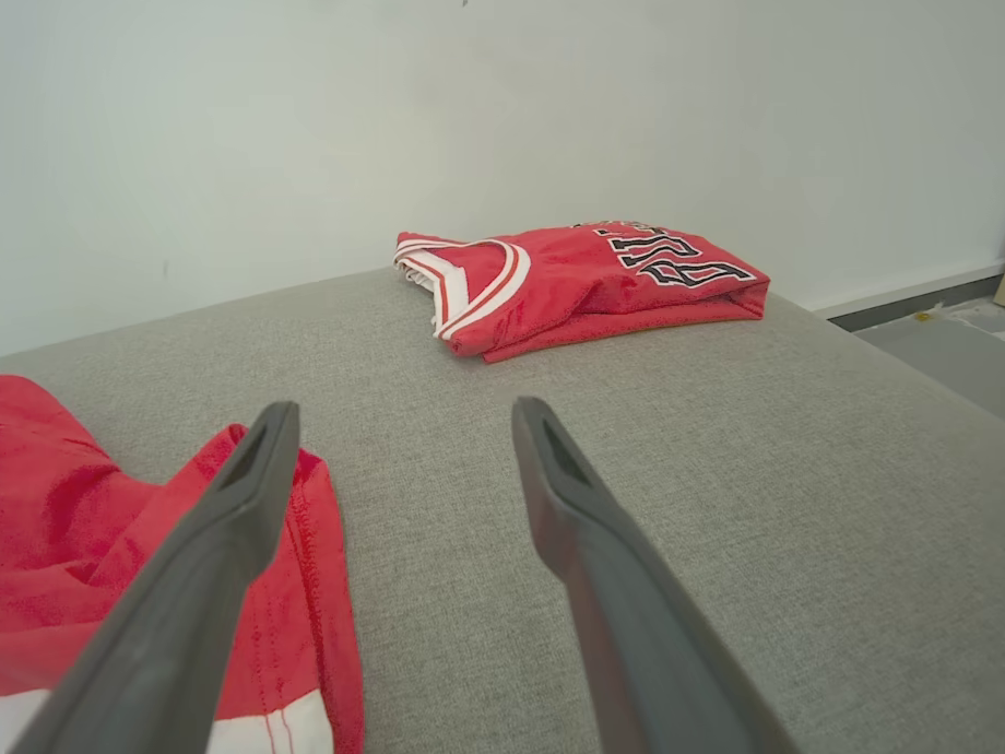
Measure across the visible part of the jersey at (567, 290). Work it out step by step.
Real size ≈ 20.6 cm
Edges: (434, 298), (769, 279)
Size in the image = √((769 - 434)² + (298 - 279)²) = 336 px
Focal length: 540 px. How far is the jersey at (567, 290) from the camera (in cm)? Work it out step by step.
Distance from the camera = focal length × real size / size in the image = 540 × 20.6 / 336 = 33.1 cm
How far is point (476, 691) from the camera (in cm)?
17.1
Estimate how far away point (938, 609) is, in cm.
16.8
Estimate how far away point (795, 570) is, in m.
0.186
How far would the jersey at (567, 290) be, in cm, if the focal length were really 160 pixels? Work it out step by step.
Distance from the camera = focal length × real size / size in the image = 160 × 20.6 / 336 = 9.8 cm
